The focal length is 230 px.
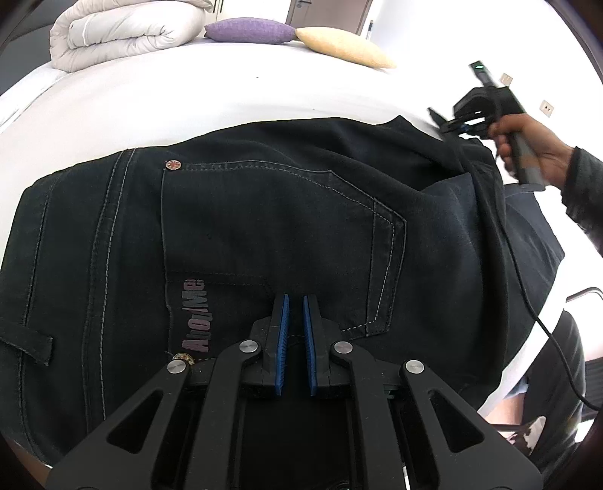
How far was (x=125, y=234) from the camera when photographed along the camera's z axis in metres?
0.118

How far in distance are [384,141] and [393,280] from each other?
136 millimetres

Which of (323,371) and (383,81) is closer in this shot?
(323,371)

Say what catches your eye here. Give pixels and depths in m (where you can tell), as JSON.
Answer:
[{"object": "purple pillow", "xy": [248, 32]}, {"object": "white bed", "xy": [150, 98]}, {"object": "cable", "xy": [528, 301]}, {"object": "yellow pillow", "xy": [343, 47], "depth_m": 0.614}, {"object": "rolled white duvet", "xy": [124, 29]}]

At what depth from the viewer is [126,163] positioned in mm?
136

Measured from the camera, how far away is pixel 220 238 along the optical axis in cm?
12.8

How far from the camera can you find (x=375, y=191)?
15.4 cm

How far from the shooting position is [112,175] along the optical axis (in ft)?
0.418

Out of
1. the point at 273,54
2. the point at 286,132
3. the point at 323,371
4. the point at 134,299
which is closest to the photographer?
the point at 323,371

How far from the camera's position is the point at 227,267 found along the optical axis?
0.124 m

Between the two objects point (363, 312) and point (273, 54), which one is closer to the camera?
point (363, 312)

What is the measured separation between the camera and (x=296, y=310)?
12.2cm

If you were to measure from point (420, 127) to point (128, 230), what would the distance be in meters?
0.449

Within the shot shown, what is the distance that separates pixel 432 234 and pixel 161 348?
18.3 centimetres

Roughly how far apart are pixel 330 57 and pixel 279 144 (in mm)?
747

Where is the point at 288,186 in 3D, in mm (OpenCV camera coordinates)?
(-4, -37, 143)

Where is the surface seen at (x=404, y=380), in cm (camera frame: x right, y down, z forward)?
(3.6, 4.5, 6.1)

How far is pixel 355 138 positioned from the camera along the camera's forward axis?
18.9cm
